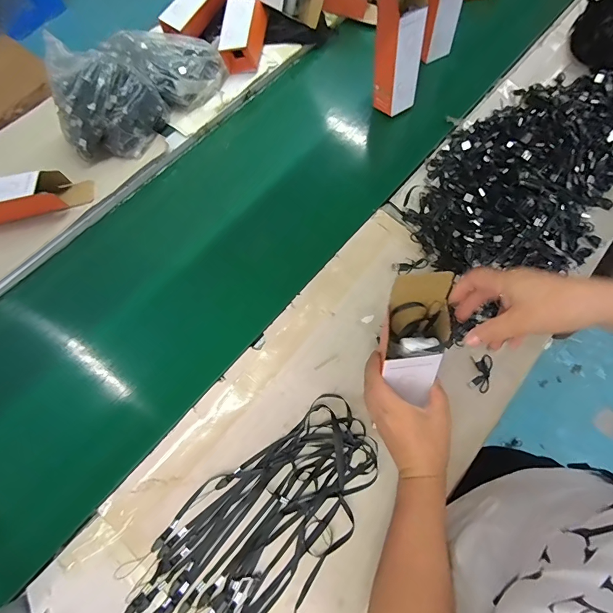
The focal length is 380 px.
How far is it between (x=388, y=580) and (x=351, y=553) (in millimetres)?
144

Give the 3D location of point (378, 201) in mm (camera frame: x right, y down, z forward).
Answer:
(211, -304, 1108)

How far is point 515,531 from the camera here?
34.3 centimetres

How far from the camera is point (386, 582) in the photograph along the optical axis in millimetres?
344

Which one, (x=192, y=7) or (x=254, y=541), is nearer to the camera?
(x=254, y=541)

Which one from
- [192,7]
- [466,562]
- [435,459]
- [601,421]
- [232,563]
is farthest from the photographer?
[601,421]

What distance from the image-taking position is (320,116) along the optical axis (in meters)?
1.007

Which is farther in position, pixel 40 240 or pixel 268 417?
pixel 40 240

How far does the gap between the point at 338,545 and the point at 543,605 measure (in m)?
0.326

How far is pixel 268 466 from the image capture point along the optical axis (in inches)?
20.74

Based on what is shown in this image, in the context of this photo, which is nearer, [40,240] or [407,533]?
[407,533]

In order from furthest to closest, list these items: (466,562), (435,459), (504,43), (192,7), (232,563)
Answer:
1. (504,43)
2. (192,7)
3. (232,563)
4. (435,459)
5. (466,562)

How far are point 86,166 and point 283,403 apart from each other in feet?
1.994

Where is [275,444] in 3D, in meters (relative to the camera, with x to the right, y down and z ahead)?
(-0.043, 0.196, 0.543)

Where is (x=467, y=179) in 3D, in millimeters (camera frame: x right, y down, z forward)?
(290, -230, 688)

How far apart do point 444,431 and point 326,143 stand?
0.867 m

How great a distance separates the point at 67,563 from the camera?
0.486 meters

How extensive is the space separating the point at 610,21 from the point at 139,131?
3.282 ft

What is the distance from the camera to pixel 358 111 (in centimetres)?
103.4

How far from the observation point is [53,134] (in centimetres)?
74.2

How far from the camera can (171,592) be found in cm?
47.0

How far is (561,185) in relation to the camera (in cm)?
64.8

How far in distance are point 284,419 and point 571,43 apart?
3.297 feet
